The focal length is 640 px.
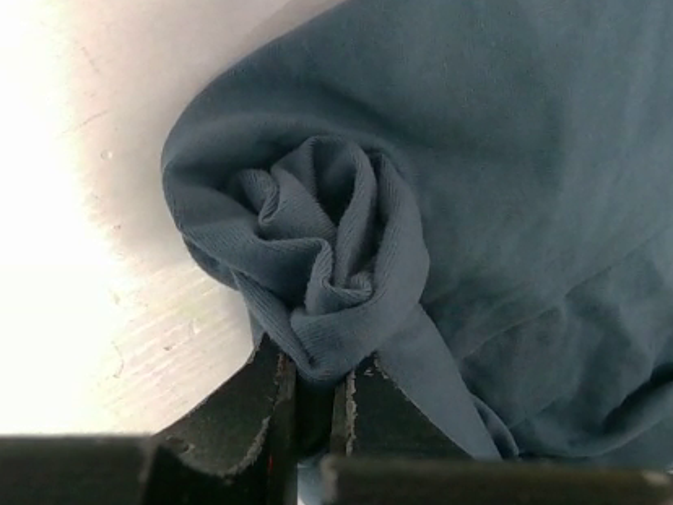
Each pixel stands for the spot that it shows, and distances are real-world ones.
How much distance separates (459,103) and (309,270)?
2.38 inches

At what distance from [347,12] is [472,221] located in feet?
0.21

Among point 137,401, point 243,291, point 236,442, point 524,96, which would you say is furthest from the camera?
point 137,401

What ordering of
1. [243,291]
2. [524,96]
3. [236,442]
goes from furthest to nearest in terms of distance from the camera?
[524,96]
[243,291]
[236,442]

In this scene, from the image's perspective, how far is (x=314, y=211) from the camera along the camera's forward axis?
14.3 centimetres

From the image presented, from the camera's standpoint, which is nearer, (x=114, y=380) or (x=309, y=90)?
(x=309, y=90)

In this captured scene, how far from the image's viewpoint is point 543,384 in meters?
0.21

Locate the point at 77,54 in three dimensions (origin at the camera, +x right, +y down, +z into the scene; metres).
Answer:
(-0.055, -0.042, 0.135)

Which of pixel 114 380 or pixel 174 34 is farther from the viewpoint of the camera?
pixel 114 380

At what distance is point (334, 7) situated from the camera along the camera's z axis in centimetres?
14.2

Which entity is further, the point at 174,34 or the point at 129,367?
the point at 129,367

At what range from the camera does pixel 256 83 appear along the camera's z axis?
14.4cm

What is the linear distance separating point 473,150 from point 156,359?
104mm

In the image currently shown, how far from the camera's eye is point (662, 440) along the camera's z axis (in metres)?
0.24

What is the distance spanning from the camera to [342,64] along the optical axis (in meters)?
0.15

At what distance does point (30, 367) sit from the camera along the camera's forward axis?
6.59 inches

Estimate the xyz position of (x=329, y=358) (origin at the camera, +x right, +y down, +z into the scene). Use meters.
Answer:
(-0.001, 0.019, 0.113)

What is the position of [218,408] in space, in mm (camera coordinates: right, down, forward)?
(-17, 22, 90)

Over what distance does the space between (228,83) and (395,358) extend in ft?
0.27

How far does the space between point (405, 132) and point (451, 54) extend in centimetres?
2.2

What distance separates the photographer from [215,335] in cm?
18.1

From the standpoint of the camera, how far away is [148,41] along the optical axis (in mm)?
138
